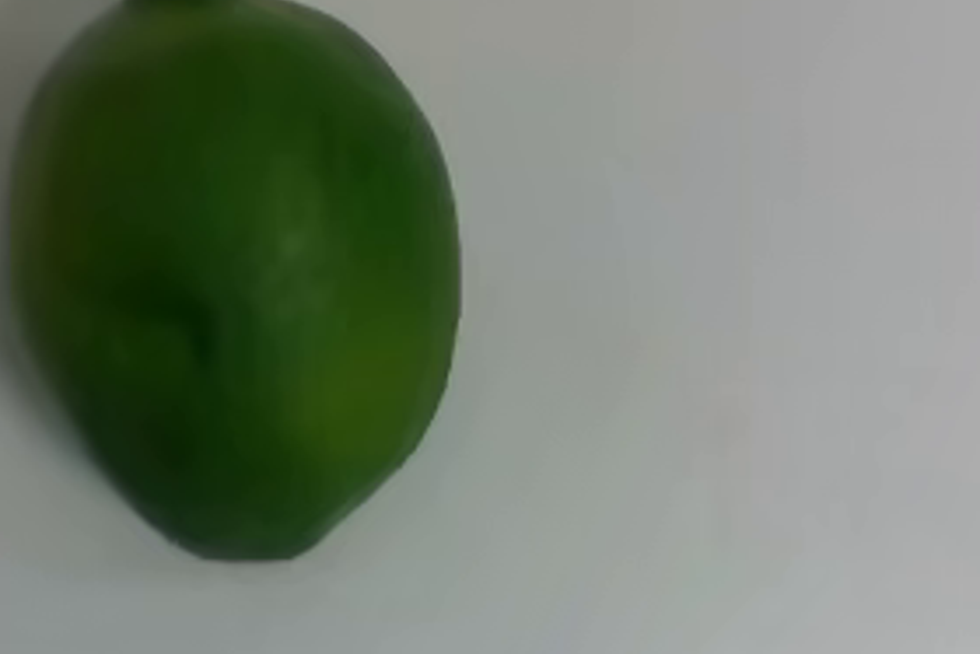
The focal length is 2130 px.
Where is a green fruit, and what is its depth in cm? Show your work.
Location: (236, 222)
Opposite edges: (50, 74), (419, 443)
Apparent size = √((419 − 50)² + (443 − 74)²) = 522 px
True size ≈ 7.4 cm
Depth = focal length × true size ÷ apparent size = 2130 × 7.4 ÷ 522 = 30.2 cm
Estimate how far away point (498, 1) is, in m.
0.357
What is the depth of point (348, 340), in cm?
29.4
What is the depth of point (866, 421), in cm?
36.8
